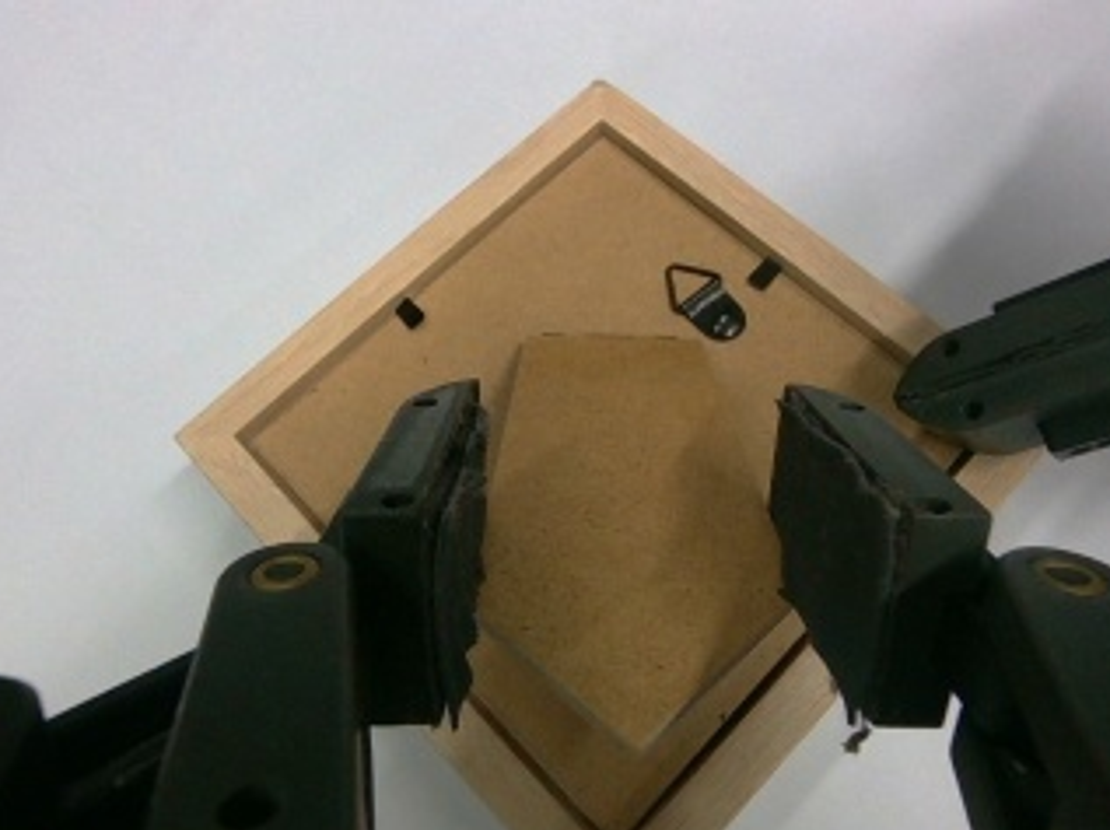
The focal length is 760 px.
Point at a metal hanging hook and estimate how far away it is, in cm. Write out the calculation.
Pixel: (705, 299)
Edge pixels: (666, 269), (743, 329)
Size in pixels = √((743 − 666)² + (329 − 269)²) = 98 px
Real size ≈ 2.0 cm
Distance from the camera = focal length × real size / size in pixels = 760 × 2.0 / 98 = 15.5 cm
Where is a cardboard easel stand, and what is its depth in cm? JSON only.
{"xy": [614, 509], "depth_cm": 10.1}
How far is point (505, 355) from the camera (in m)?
0.153
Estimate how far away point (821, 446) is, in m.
0.087
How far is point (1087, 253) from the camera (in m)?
0.182
